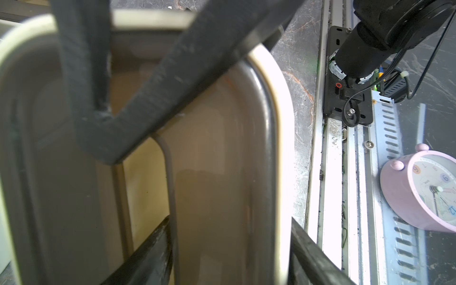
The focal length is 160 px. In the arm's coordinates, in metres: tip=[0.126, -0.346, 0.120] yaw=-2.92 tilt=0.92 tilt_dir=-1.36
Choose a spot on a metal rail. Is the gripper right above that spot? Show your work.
Metal rail: at (330, 197)
Spot straight below the gripper: (226, 223)
Error right in the image ≈ 0.138 m
Error up in the image ≈ 0.028 m
Image right, in the arm's axes = (cos(yaw), sin(yaw)) = (cos(-2.92), sin(-2.92)) = (-0.976, -0.220)
Image up, in the arm's axes = (-sin(yaw), cos(yaw)) = (0.220, -0.976)
Move = error right × image right + error up × image up = 0.138 × (-0.976, -0.220) + 0.028 × (0.220, -0.976) = (-0.129, -0.058) m
New position = tip + move = (0.126, -0.346) + (-0.129, -0.058) = (-0.003, -0.404) m
Distance to move = √((-0.129)² + (-0.058)²) = 0.141 m
Lined up (within 0.02 m)? 0.141 ≥ 0.02, so no
